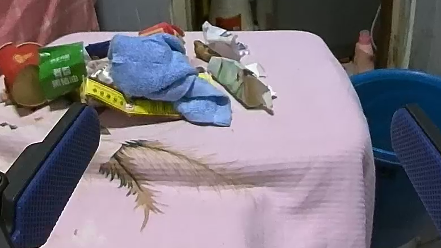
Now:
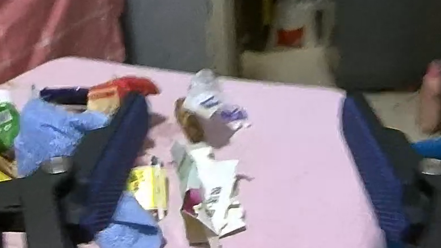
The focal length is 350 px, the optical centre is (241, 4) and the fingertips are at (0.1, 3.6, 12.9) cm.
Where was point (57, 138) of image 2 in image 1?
[157, 46]
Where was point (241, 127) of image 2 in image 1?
[244, 54]
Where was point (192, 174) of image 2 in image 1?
[231, 72]
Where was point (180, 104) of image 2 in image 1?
[197, 43]
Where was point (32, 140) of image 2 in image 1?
[136, 52]
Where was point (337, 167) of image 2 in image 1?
[317, 66]
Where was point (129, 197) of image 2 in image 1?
[204, 81]
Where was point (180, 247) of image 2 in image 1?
[241, 111]
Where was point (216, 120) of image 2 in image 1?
[232, 45]
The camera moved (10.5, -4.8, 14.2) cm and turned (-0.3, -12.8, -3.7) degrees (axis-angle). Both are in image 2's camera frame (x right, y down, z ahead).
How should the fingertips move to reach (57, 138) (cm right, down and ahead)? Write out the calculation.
Match in image 1: (157, 46)
Lens distortion: too large to triangulate
Depth by eye ≈ 18.5 cm
Right of the camera ≈ -11.5 cm
Down from the camera ≈ 8.4 cm
Offset = (right, down, depth) - fingertips = (-11.5, 8.4, 18.5) - (0.1, 3.6, 12.9) = (-11.6, 4.8, 5.6) cm
Between the fingers? no
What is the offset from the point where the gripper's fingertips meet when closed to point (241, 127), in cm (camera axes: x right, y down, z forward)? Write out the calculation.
Match in image 1: (244, 54)
Lens distortion: small
With the camera's turn undone = (244, 54) rotated by (0.3, 12.8, 3.7) degrees = (320, 56)
Shift in x = 320 - 241 = 79 px
Pixels from centre = 320 - 241 = 79 px
Depth = (focal length · move right - pixels from centre · move ahead) / shift = (350 · 10.5 - 79 · 14.2) / 79 = (3675 - 1121.8) / 79 = 2553.2 / 79 = 32.3 cm
Right of the camera ≈ 0.0 cm
Down from the camera ≈ 12.0 cm
Offset = (right, down, depth) - fingertips = (0.0, 12.0, 32.3) - (0.1, 3.6, 12.9) = (-0.1, 8.4, 19.4) cm
Between the fingers? no
